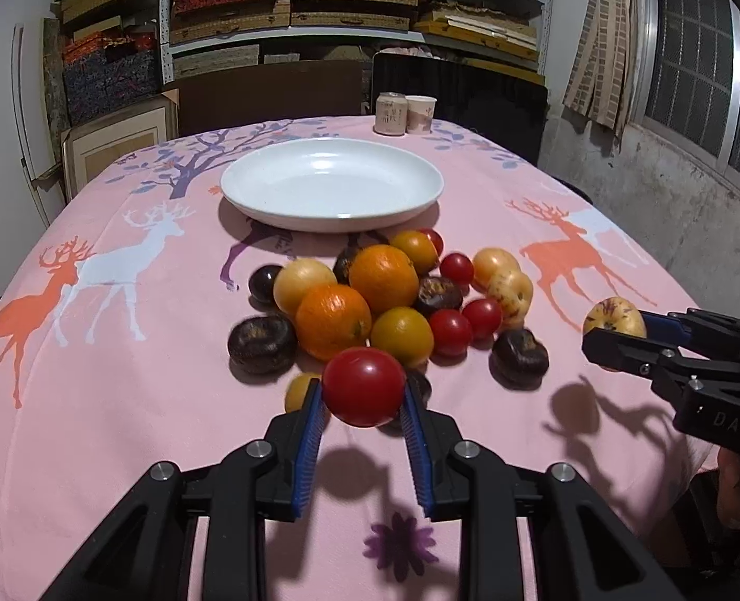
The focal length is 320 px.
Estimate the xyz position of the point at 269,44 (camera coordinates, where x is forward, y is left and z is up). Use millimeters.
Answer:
(1045, 433, 1141)

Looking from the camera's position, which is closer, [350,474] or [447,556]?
[447,556]

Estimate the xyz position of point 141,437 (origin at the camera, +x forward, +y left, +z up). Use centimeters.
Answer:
(13.9, 13.2, -7.8)

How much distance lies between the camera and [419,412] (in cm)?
9.1

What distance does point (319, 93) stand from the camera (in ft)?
3.954

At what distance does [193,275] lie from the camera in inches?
9.77

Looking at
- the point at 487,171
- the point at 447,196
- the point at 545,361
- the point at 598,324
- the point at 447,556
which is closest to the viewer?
the point at 447,556

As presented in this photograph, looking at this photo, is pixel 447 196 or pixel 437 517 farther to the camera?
pixel 447 196

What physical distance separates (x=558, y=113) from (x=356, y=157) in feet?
5.440

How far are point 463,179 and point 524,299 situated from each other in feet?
0.958

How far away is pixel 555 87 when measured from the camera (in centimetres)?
129.7

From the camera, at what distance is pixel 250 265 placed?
0.863 ft

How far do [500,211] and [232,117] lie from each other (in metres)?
1.290

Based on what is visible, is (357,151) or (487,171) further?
(487,171)

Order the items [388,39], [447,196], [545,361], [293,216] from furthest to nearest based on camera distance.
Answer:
1. [388,39]
2. [447,196]
3. [293,216]
4. [545,361]

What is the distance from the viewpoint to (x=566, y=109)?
129.8cm

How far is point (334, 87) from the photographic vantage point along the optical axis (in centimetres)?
120.6

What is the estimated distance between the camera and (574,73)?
1.090 m

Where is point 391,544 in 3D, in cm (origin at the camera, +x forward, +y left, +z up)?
(11.6, -1.1, -11.1)

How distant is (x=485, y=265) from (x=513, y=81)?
1.607 m

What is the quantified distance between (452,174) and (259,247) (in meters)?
0.325

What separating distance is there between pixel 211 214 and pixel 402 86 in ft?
4.091

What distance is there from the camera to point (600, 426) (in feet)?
0.535
